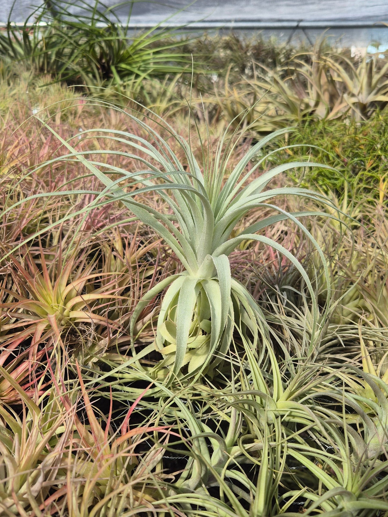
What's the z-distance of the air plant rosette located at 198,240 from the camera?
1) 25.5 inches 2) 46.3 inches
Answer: 1
